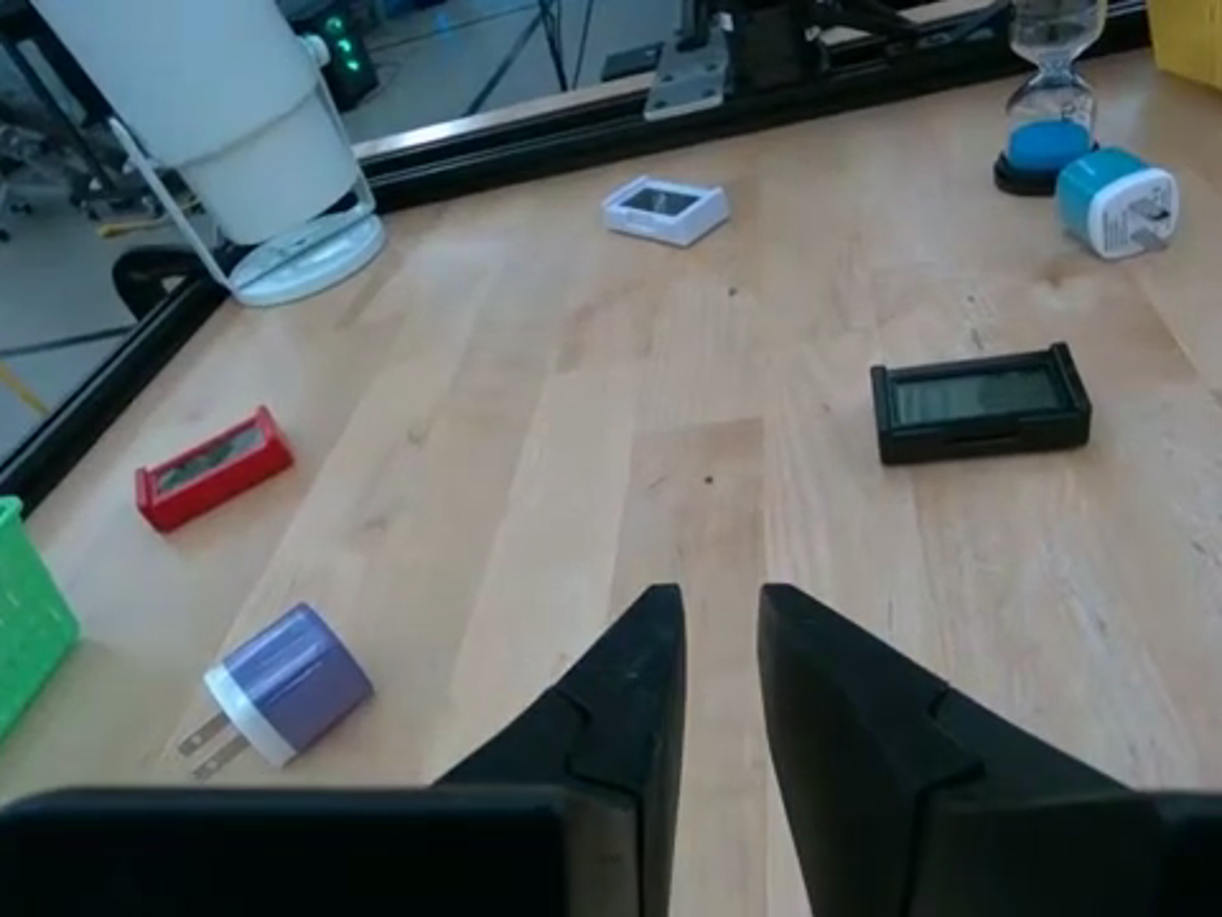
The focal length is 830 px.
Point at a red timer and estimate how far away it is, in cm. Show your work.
Pixel: (243, 457)
Endpoints: (139, 508), (281, 435)
Span in the image = sqrt((281 - 139)**2 + (508 - 435)**2) = 160 px
True span ~ 6.3 cm
Depth = focal length * true span / span in the image = 830 * 6.3 / 160 = 32.7 cm
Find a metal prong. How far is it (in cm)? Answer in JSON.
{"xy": [238, 742], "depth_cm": 24.4}
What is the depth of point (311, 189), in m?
0.481
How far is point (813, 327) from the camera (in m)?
0.333
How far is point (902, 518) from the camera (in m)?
0.248
